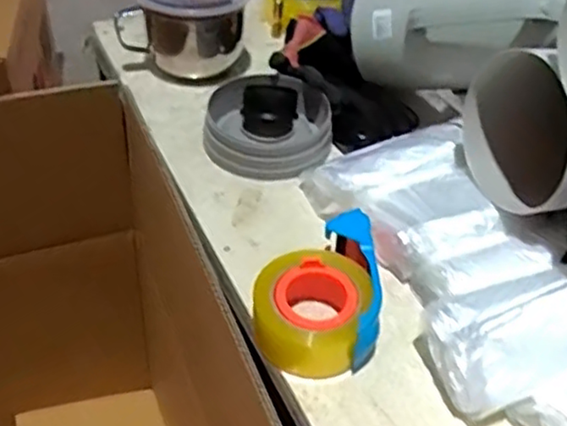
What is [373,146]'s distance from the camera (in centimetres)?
75.9

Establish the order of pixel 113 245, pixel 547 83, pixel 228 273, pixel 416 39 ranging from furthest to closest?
pixel 113 245
pixel 416 39
pixel 228 273
pixel 547 83

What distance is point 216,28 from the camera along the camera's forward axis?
85.4cm

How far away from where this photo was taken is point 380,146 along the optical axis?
0.755 metres

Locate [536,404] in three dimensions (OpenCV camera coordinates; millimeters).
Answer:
(205, 155, 543)

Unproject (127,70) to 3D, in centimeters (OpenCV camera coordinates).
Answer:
(-20.7, -18.9, 88.4)

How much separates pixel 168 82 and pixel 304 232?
0.321 meters

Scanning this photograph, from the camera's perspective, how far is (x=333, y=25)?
0.873 m

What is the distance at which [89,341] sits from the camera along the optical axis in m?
1.096

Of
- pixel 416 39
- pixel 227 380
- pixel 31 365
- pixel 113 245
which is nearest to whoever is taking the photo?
pixel 416 39

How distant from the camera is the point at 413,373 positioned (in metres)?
0.597

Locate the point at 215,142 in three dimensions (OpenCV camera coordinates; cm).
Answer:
(-8.0, -8.2, 78.3)

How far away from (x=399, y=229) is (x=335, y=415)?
188 mm

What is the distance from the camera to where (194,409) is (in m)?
1.240

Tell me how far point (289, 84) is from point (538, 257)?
1.221 feet

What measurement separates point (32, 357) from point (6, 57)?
54.8cm

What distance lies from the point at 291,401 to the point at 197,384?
68.1 cm

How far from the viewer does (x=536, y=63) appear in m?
0.605

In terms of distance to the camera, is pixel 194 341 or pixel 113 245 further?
pixel 194 341

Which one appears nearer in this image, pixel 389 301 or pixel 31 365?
pixel 389 301

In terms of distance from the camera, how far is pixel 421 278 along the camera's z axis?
0.635m

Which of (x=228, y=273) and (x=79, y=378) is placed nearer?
(x=228, y=273)

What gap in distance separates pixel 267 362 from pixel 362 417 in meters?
0.097
